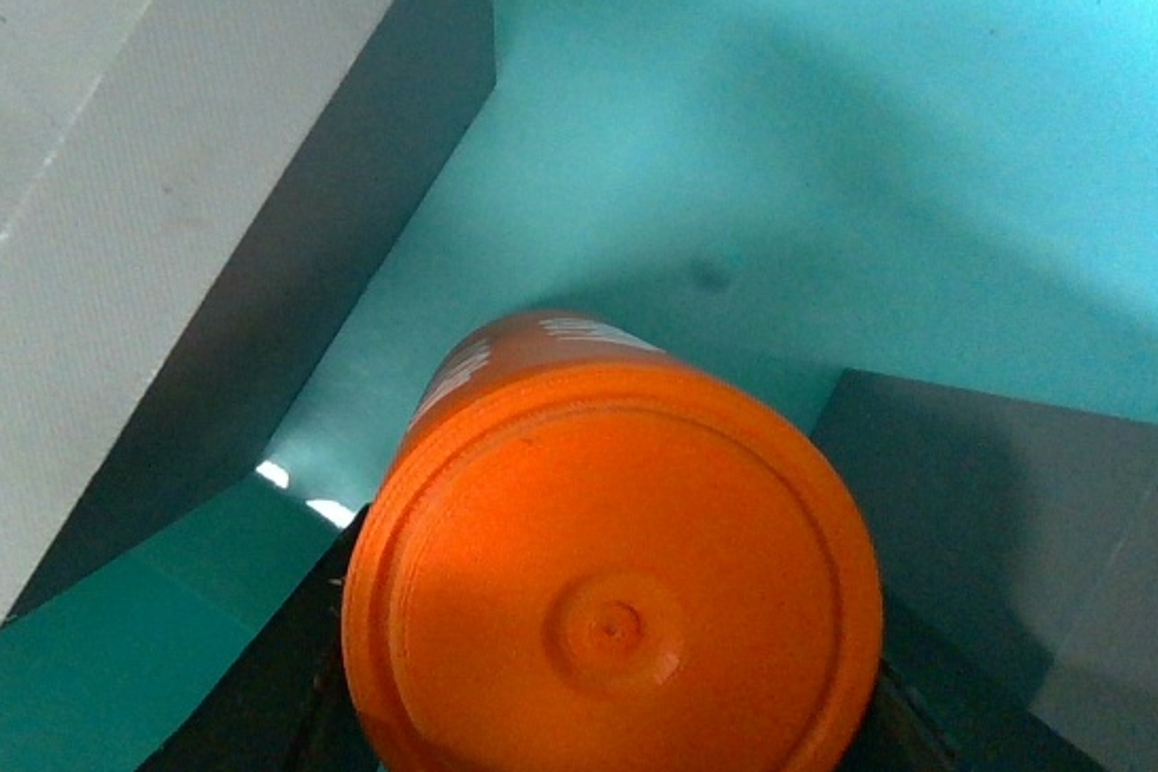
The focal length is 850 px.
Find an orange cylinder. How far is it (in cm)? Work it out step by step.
Position in the image: (616, 592)
Endpoints: (375, 506), (853, 729)
Size in pixels = √((853 - 375)² + (729 - 506)²) = 527 px
True size ≈ 4.4 cm
Distance from the camera = focal length × true size / size in pixels = 850 × 4.4 / 527 = 7.1 cm
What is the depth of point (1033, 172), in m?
0.15
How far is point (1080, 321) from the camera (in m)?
0.16
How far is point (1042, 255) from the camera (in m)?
0.16
